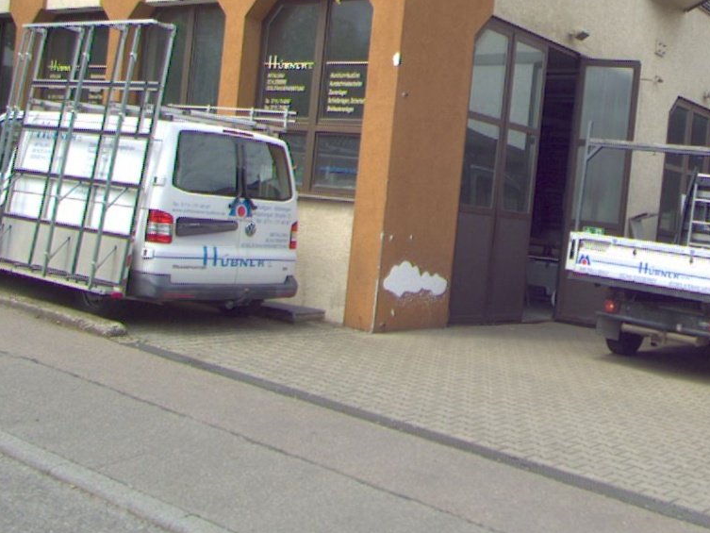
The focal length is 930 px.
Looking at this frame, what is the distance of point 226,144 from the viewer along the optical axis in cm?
1062

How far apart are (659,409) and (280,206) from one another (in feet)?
14.0

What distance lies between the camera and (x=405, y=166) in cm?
1014

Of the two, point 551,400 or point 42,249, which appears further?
point 42,249

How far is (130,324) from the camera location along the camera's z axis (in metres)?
9.21

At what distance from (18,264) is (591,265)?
5.71 meters

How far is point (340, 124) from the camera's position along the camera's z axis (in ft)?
35.7

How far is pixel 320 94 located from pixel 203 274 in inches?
120

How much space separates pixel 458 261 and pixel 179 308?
320cm

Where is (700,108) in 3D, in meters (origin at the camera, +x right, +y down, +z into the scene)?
(6.16, -2.72, 15.85)

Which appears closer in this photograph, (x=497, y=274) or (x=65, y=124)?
(x=65, y=124)

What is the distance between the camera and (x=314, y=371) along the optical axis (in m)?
7.82

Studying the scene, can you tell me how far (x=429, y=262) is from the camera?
419 inches

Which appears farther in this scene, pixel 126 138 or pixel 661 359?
pixel 661 359

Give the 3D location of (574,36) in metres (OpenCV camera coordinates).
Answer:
(3.02, -3.06, 12.45)

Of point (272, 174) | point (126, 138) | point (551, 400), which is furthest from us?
point (272, 174)

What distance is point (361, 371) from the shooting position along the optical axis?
798 cm

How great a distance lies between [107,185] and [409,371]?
130 inches

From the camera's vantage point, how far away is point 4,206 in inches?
403

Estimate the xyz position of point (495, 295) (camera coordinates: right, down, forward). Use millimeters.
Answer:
(1811, 359, 11824)

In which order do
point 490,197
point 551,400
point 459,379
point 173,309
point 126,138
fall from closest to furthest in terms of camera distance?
point 551,400, point 459,379, point 126,138, point 173,309, point 490,197

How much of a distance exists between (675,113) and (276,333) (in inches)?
354

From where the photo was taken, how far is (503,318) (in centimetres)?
1195
